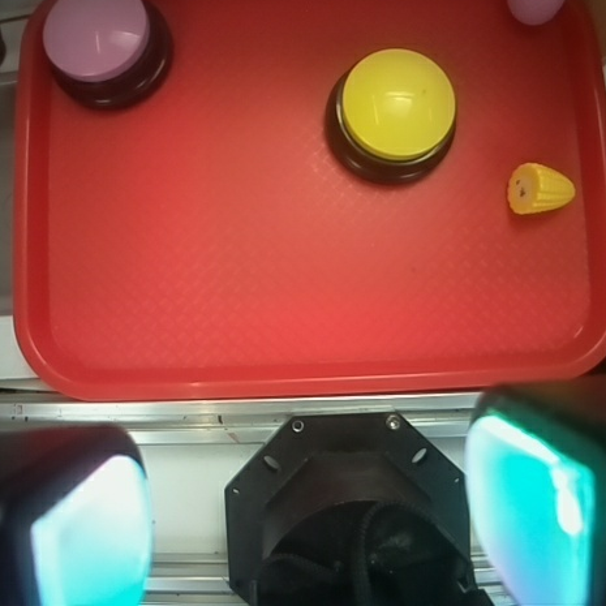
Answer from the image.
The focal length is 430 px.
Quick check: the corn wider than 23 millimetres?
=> Yes
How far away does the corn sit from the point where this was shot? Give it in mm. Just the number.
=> 271
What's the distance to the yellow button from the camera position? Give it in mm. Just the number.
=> 254
